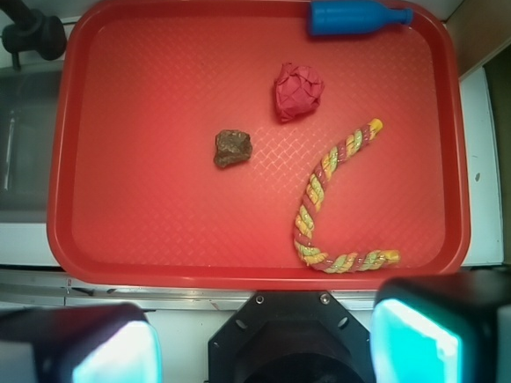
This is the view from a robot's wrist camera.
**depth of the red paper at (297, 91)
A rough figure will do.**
26 centimetres

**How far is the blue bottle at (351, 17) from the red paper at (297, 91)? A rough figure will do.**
11 centimetres

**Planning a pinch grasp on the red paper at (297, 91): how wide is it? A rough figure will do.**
4 centimetres

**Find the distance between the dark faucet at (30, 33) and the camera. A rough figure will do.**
27 centimetres

